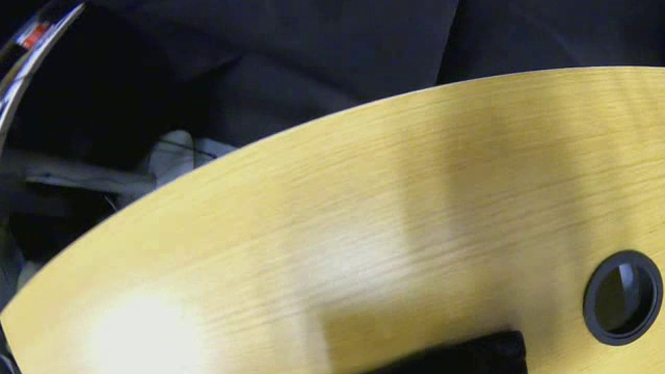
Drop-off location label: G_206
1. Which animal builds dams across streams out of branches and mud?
The beaver
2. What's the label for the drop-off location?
G_206
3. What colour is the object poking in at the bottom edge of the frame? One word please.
Black
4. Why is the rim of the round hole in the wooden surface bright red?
It isn't red; the rim around the hole is black.
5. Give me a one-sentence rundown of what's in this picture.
A light wood-grain surface with a curved edge fills most of the view, with a round black-rimmed hole on the right, a black object at the bottom edge and a dark area behind.
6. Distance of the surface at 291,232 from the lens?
160mm.
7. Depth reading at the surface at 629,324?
106mm.
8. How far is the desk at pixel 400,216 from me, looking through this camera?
147mm.
